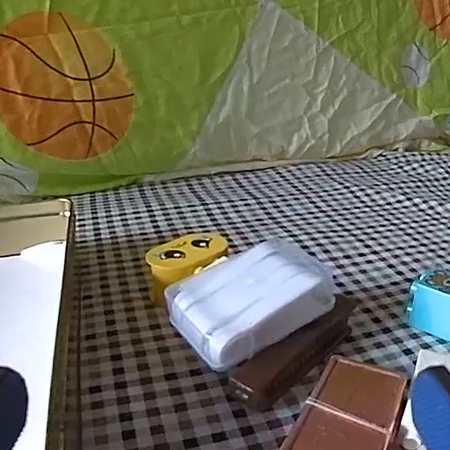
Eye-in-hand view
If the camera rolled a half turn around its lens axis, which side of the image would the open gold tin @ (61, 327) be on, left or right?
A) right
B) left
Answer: A)
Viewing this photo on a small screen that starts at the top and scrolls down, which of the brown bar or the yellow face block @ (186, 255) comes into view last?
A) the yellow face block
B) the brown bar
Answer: B)
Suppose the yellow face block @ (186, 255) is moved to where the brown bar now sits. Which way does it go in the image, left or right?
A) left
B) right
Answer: B)
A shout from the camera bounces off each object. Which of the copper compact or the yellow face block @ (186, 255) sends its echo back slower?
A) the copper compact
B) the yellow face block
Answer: B)
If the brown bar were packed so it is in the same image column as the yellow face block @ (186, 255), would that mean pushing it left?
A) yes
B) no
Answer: A)
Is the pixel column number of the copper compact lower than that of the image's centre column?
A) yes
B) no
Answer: B)
